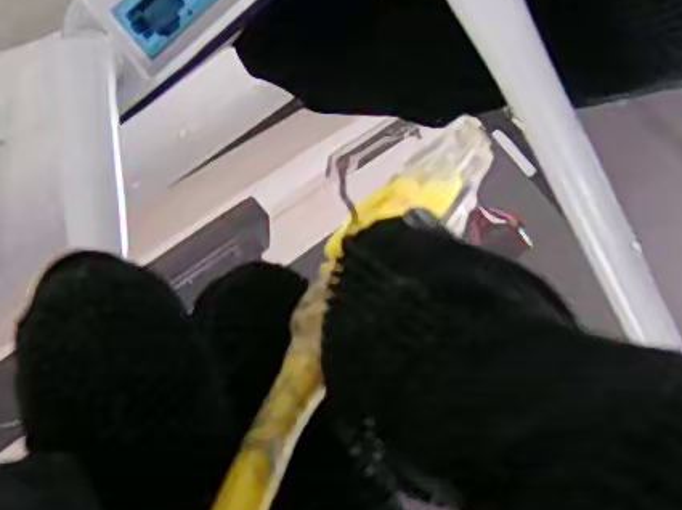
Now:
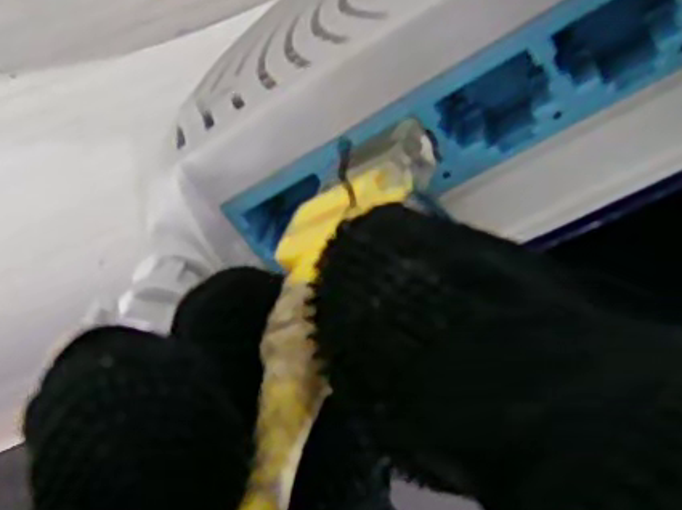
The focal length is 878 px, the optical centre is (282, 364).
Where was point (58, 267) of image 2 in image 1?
out of view
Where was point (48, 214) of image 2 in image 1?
out of view
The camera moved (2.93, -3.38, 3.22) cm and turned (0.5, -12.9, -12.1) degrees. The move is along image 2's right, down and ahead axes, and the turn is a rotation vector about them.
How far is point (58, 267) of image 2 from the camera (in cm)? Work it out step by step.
In image 1: out of view, so can't triangulate
Depth by eye ≈ 30.9 cm
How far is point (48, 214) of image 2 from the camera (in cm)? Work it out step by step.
In image 1: out of view, so can't triangulate
Depth by eye ≈ 25.9 cm
